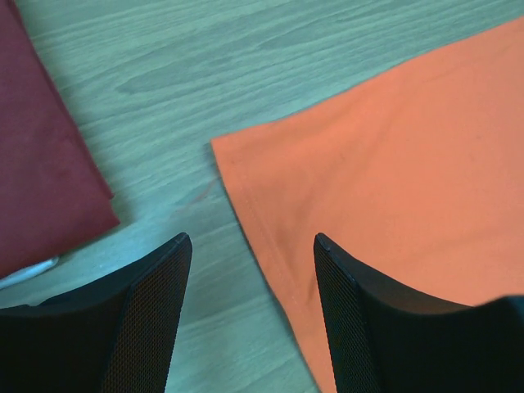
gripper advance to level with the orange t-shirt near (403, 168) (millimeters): 113
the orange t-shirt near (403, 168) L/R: right
